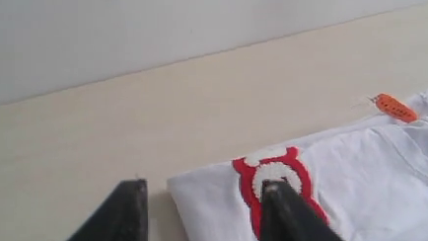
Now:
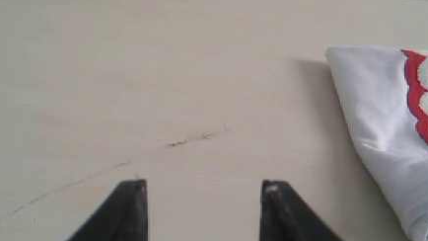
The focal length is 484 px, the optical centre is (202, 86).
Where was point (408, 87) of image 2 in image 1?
[249, 209]
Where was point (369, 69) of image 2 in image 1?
[210, 203]
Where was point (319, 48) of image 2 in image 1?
[161, 174]
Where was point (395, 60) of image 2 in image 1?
[230, 182]
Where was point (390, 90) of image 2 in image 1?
[233, 223]
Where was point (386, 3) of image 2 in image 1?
[213, 68]
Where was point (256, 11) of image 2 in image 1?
[88, 143]
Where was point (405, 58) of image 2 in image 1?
[238, 176]
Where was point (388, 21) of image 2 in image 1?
[219, 95]
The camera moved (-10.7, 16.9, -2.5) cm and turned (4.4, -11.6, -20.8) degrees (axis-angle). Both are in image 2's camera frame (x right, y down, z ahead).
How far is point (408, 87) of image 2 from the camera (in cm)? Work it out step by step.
Match in image 1: (249, 209)
Lens distortion: small
Corrected for the turn = (249, 209) rotated by (-4.4, 11.6, 20.8) degrees = (294, 281)
Shift in y = 281 - 87 = 194 px
Pixels from centre = 281 - 86 = 195 px
Depth = (focal length * move down - pixels from centre * move ahead) / shift = (484 * 16.9 - 195 * (-2.5)) / 194 = (8179.6 - (-487.5)) / 194 = 8667.1 / 194 = 44.7 cm
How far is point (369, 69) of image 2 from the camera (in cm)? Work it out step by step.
Match in image 1: (210, 203)
Lens distortion: small
Corrected for the turn = (210, 203) rotated by (-4.4, 11.6, 20.8) degrees = (258, 258)
Shift in y = 258 - 69 = 189 px
Pixels from centre = 258 - 86 = 172 px
Depth = (focal length * move down - pixels from centre * move ahead) / shift = (484 * 16.9 - 172 * (-2.5)) / 189 = (8179.6 - (-430)) / 189 = 8609.6 / 189 = 45.6 cm
